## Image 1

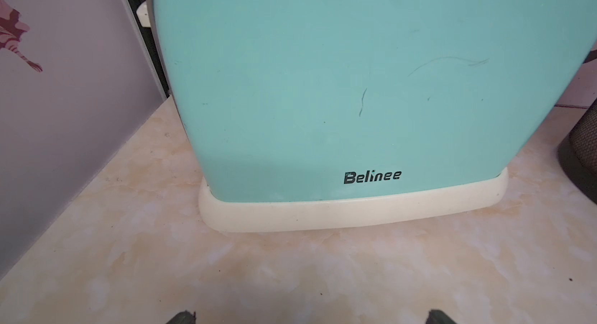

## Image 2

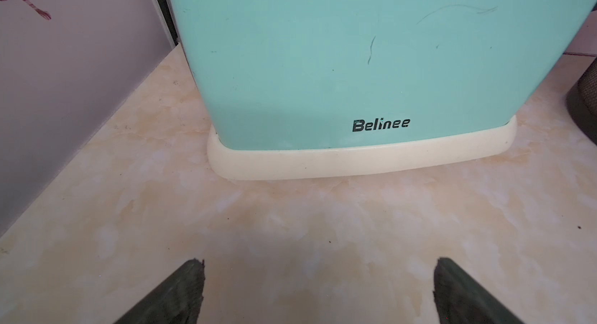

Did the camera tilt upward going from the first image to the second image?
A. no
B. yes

A

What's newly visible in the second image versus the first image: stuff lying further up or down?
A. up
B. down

B

